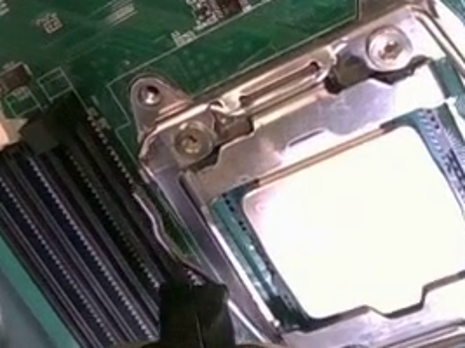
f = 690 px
1. To pick up the cpu at (364, 223), how wide is it across?
(1) 23 millimetres (2) 12 millimetres (3) 78 millimetres (4) 42 millimetres
(4)
2. distance the cpu at (364, 223) and the motherboard at (159, 2)
(1) 132 millimetres (2) 67 millimetres
(2)
